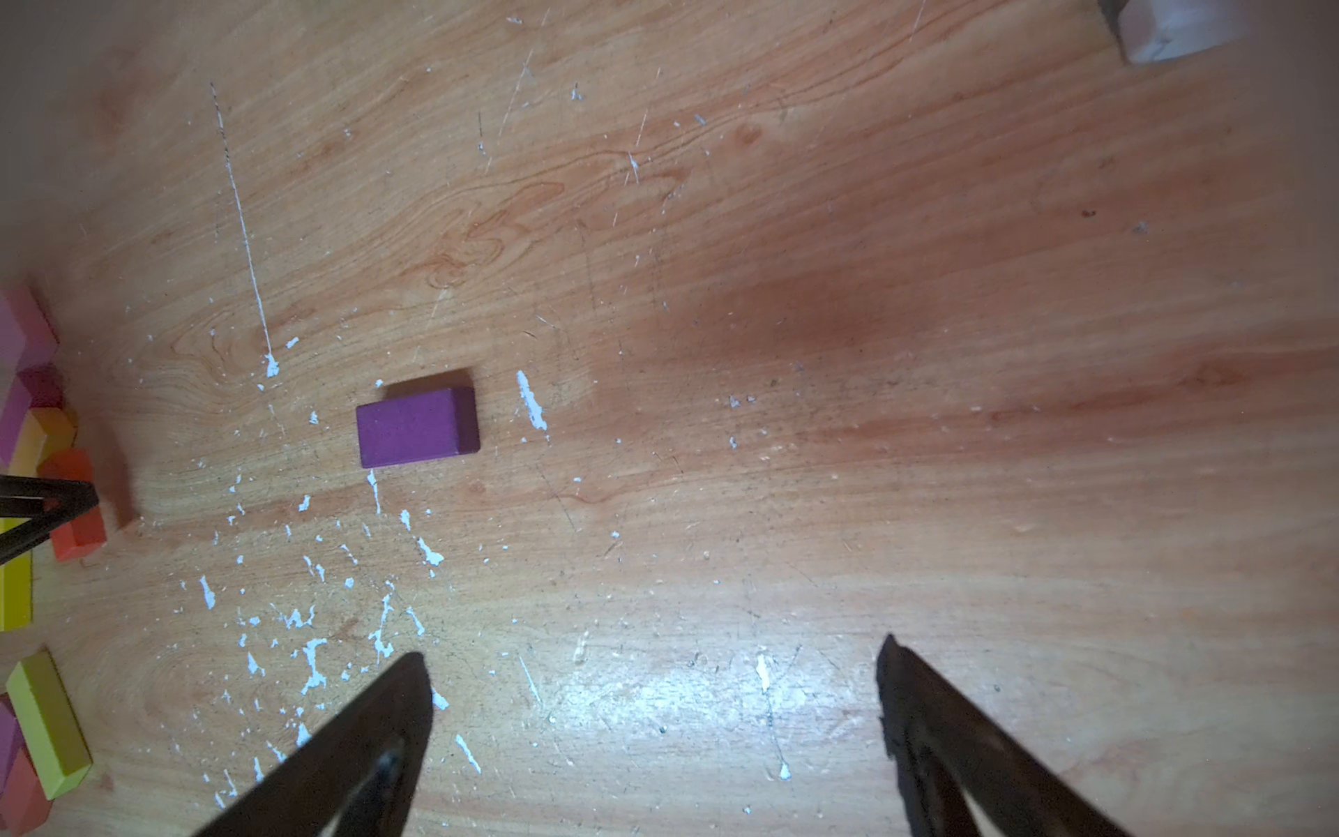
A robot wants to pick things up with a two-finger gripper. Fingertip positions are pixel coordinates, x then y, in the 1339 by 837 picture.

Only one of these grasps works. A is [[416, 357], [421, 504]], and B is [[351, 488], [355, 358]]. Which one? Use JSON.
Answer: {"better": "A", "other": "misses"}

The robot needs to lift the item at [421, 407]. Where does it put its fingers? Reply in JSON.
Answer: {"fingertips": [[418, 373], [429, 485]]}

